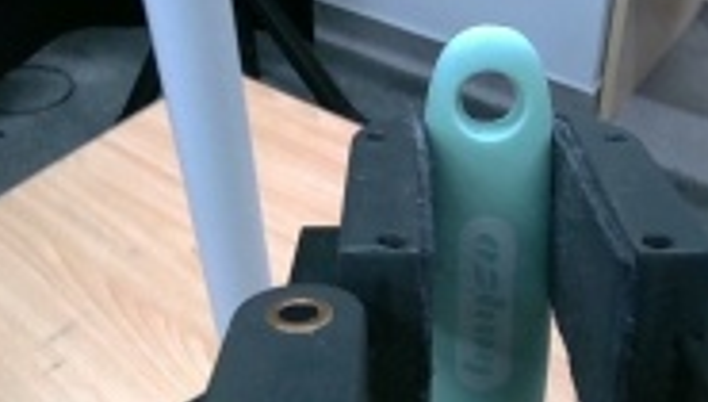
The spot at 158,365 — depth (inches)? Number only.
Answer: 20.2
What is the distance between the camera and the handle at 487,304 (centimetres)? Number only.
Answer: 11.4
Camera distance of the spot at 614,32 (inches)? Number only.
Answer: 60.5
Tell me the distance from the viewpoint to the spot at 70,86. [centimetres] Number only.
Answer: 185.3
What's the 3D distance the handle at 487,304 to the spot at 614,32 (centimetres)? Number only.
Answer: 153.9
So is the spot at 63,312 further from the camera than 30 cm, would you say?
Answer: Yes
